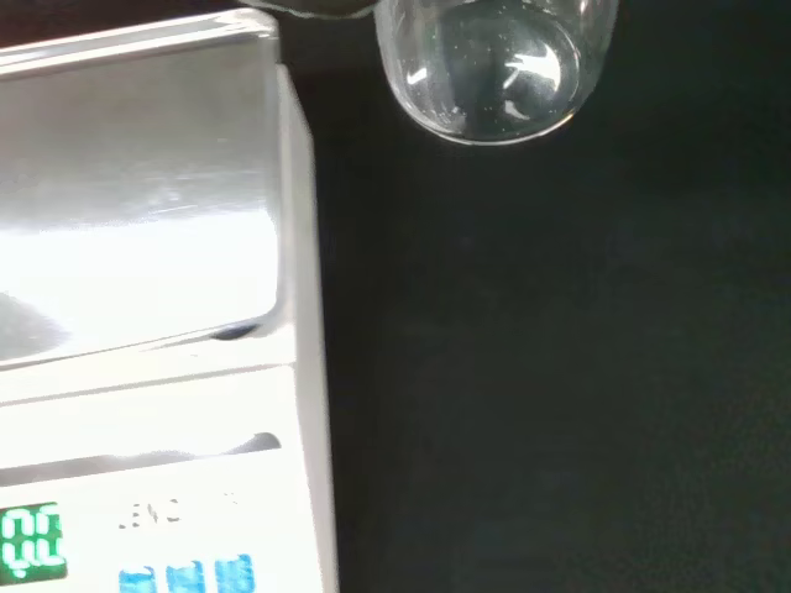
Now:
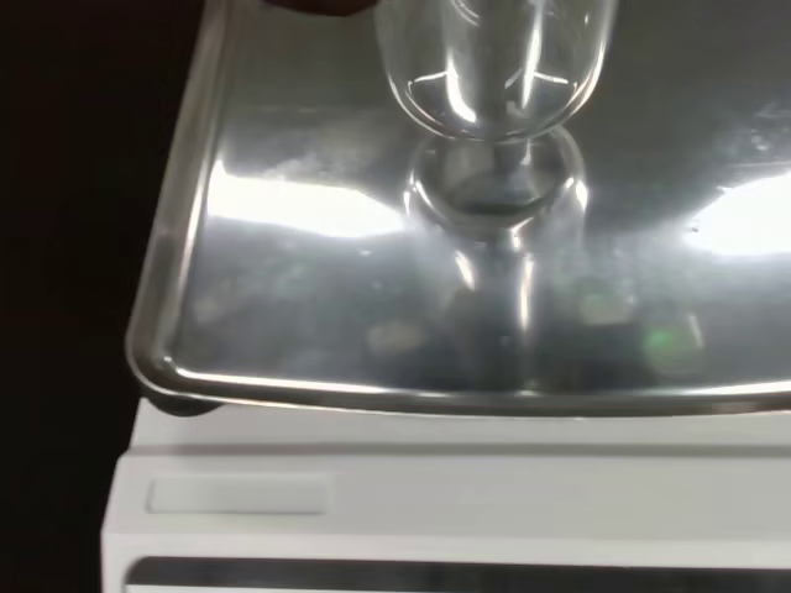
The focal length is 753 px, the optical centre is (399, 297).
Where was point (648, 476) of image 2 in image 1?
[92, 405]
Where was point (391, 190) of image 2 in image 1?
out of view
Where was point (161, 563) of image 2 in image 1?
out of view
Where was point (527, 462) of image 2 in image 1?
[22, 408]
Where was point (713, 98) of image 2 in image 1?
[160, 167]
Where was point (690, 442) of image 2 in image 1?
[121, 382]
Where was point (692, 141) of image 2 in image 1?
[141, 196]
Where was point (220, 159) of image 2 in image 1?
out of view
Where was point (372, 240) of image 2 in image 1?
out of view
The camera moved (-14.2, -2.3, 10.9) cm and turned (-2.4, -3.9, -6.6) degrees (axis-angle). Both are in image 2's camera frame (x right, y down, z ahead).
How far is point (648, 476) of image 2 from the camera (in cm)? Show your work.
Match in image 1: (92, 405)
Lens distortion: small
Without the rotation = (92, 405) rotated by (2.4, 3.9, 6.6) degrees = (143, 339)
Parallax in x = 143 - 648 = -505 px
Pixels from centre = 143 - 399 = -256 px
Depth = (focal length × move right - pixels from centre × move ahead) / parallax = (753 × (-14.2) - (-256) × 10.9) / (-505) = (-10692.6 - (-2790.4)) / (-505) = -7902.2 / (-505) = 15.6 cm
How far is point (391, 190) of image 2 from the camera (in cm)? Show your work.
Match in image 1: out of view, so can't triangulate
Estimated depth ≈ 18.5 cm
